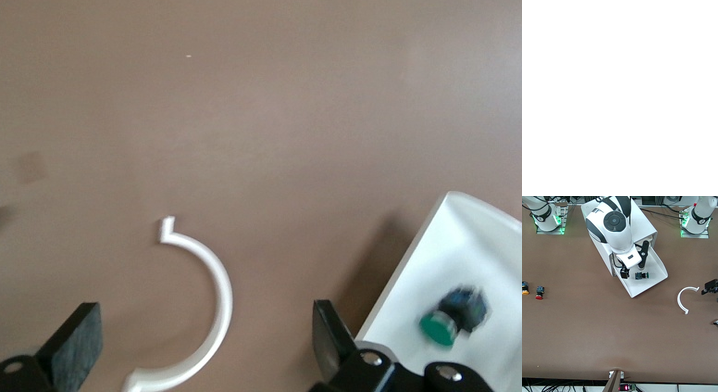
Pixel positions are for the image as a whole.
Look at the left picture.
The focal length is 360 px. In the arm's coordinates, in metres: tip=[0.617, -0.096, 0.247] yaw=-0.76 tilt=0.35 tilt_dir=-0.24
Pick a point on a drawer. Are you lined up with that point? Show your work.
Drawer: pixel (451, 253)
Where the gripper would land: (154, 247)
Offset right in the picture ≈ 0.383 m
Offset up in the picture ≈ -0.024 m
Picture right, in the arm's axes = (cos(yaw), sin(yaw)) = (cos(-0.76), sin(-0.76)) = (0.725, -0.689)
Picture up, in the arm's axes = (-sin(yaw), cos(yaw)) = (0.689, 0.725)
Move = offset right × picture right + offset up × picture up = 0.383 × (0.725, -0.689) + (-0.024) × (0.689, 0.725) = (0.261, -0.281) m
Goal = tip + move = (0.617, -0.096) + (0.261, -0.281) = (0.878, -0.377) m
Length of the move = √(0.261² + (-0.281)²) = 0.384 m
Lined up (within 0.02 m)? 0.384 ≥ 0.02, so no
